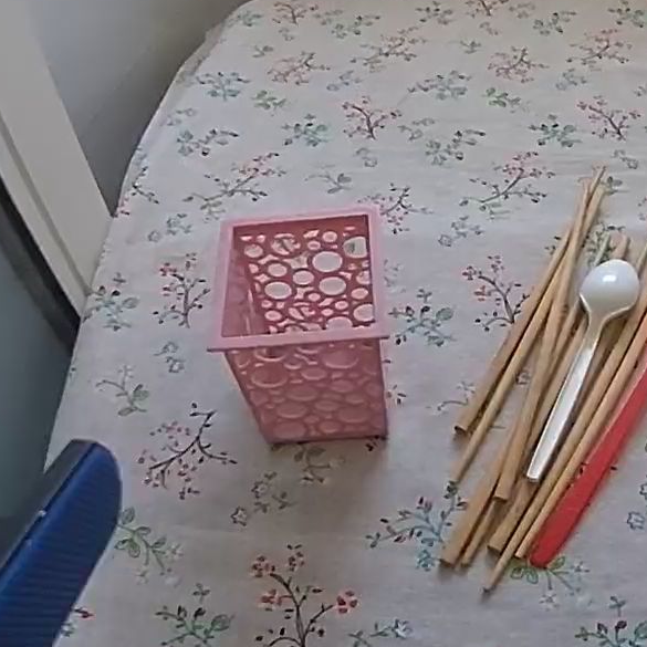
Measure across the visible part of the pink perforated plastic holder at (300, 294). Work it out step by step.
True size ≈ 11.5 cm
Opposite edges: (289, 215), (304, 440)
Size in pixels = √((304 − 289)² + (440 − 215)²) = 225 px
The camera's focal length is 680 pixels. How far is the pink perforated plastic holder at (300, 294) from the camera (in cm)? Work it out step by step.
Distance = focal length × true size ÷ size in pixels = 680 × 11.5 ÷ 225 = 34.8 cm
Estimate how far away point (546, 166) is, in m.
0.493
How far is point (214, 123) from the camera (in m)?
0.538
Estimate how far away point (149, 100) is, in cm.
71.1
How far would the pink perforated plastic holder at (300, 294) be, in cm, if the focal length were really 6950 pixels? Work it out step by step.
Distance = focal length × true size ÷ size in pixels = 6950 × 11.5 ÷ 225 = 355.2 cm
